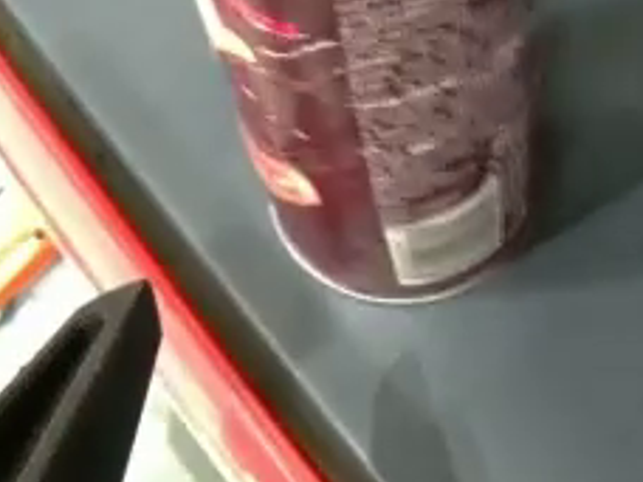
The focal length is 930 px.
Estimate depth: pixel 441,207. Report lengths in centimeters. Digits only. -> 20.0
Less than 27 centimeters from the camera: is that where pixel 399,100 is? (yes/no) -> Yes
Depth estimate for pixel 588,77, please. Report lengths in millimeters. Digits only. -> 251
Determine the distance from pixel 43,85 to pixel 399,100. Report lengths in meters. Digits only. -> 0.147
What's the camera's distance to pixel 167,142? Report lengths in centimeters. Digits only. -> 26.3
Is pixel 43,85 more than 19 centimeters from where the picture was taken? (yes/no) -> Yes
